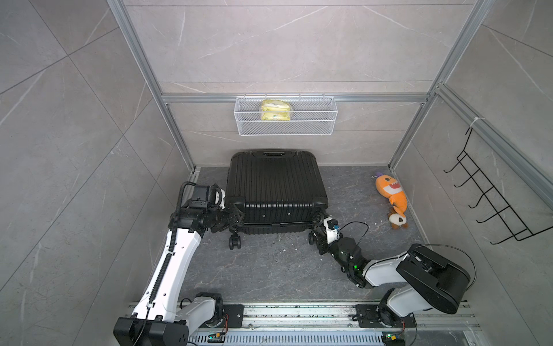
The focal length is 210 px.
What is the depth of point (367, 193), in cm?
111.4
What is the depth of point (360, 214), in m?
1.032
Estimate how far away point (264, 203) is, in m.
0.764
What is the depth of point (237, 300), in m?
0.794
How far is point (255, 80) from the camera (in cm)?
89.3
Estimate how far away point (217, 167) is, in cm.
122.8
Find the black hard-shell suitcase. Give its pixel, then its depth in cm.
(274, 196), 78.6 cm
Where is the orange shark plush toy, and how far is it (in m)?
(388, 187), 1.033 m
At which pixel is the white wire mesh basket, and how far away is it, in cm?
(265, 115), 88.2 cm
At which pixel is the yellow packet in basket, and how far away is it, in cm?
(272, 109), 89.5 cm
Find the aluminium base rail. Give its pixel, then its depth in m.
(263, 319), 0.754 m
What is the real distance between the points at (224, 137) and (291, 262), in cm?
71.1
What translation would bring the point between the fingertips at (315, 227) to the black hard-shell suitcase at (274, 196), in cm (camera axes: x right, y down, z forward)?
-16.9, -13.5, -8.6
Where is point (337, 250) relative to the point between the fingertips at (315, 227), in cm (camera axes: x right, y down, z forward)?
5.7, 5.4, -12.1
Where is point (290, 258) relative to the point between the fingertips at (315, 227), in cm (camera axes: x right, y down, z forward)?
-10.3, 13.3, 1.7
